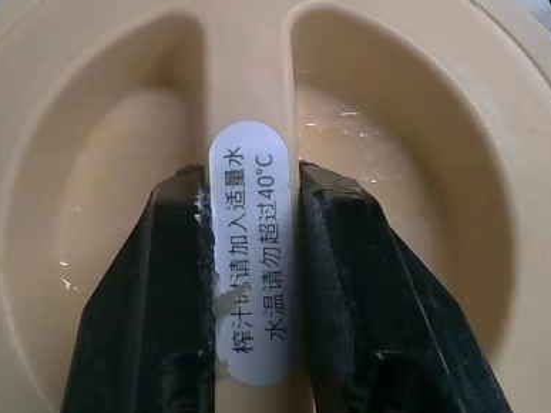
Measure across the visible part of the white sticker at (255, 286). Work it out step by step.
Real size ≈ 4.1 cm
Edges: (247, 121), (260, 384)
Size in pixels = √((260 − 247)² + (384 − 121)²) = 263 px
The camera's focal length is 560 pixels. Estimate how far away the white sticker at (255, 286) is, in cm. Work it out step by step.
Distance from the camera = focal length × real size ÷ size in pixels = 560 × 4.1 ÷ 263 = 8.7 cm
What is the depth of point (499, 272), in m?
0.095
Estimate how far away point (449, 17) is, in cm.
10.8
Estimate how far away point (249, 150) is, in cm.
9.2
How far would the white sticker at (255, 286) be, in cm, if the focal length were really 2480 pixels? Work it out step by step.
Distance from the camera = focal length × real size ÷ size in pixels = 2480 × 4.1 ÷ 263 = 38.7 cm
